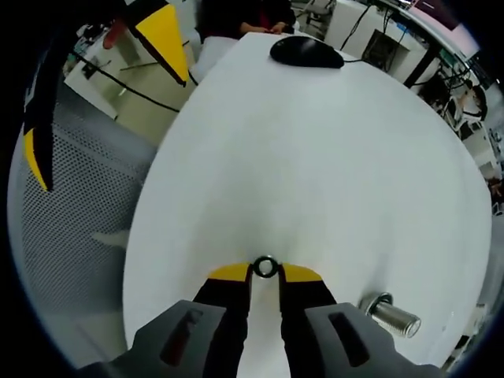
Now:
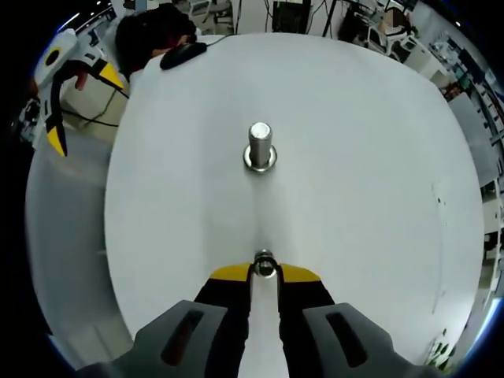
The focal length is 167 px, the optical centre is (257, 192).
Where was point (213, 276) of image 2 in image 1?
on the gripper
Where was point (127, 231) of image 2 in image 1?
hidden
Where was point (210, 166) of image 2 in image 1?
hidden
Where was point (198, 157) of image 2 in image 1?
hidden
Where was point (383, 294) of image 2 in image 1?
out of view
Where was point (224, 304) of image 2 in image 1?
on the gripper
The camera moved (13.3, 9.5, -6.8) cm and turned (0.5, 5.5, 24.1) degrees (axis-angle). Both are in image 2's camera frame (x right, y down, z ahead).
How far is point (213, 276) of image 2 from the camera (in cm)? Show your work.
In image 1: it moves with the camera, so can't triangulate
Estimated depth ≈ 8.4 cm
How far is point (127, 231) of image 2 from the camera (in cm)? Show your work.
In image 1: hidden, so can't triangulate
Estimated depth ≈ 17.2 cm
